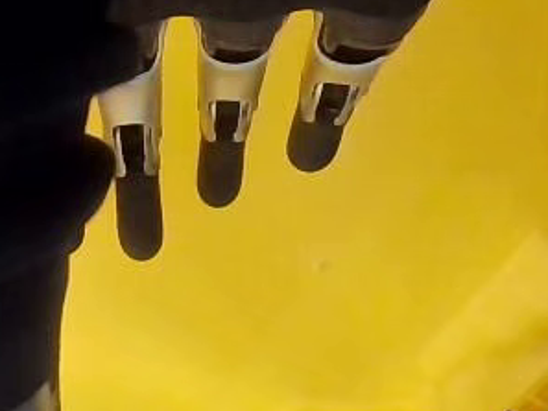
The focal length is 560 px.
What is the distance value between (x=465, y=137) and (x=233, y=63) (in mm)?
136

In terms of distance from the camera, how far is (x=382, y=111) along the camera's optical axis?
0.216 metres

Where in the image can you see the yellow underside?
[349, 314]

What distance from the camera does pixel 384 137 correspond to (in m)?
0.222

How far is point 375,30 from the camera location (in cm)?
10.3

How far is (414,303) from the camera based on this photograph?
0.898 ft

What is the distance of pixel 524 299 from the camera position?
28.8 centimetres

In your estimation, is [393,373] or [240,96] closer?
[240,96]

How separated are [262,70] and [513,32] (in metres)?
0.123

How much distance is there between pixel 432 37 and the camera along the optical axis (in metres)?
0.213

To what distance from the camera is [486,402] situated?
296 millimetres

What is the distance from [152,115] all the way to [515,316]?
0.739 ft

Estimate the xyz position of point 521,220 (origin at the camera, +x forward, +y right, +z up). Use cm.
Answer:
(27.5, 10.5, -0.8)

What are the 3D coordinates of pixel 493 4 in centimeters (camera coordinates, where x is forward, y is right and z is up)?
(21.6, 7.0, 6.5)

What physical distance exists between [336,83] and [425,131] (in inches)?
3.93

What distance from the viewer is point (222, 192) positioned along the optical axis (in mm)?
174
